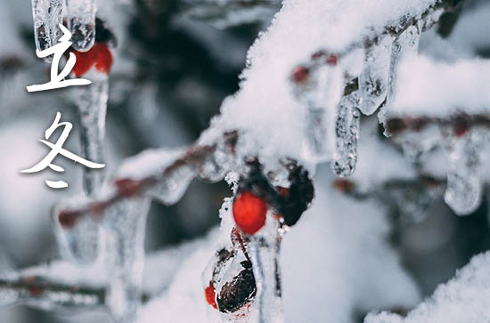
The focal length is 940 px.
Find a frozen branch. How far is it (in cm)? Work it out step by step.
Location: (142, 183)
Endpoints: (60, 222), (236, 135)
Apparent span = sqrt((236 - 60)^2 + (222 - 135)^2) = 196 px
Physical span: about 3.1 cm
Depth = focal length * physical span / apparent span = 940 * 3.1 / 196 = 14.9 cm
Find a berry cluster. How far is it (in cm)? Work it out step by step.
Location: (271, 198)
Endpoints: (233, 211), (312, 184)
Apparent span = sqrt((312 - 233)^2 + (211 - 184)^2) = 83 px
Physical span: about 1.3 cm
Depth = focal length * physical span / apparent span = 940 * 1.3 / 83 = 14.7 cm
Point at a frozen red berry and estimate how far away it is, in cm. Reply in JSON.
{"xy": [93, 60], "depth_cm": 18.7}
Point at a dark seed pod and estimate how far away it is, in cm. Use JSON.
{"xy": [298, 196], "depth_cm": 14.4}
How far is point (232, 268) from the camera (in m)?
0.162
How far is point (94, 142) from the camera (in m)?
0.218
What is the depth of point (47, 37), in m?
0.190
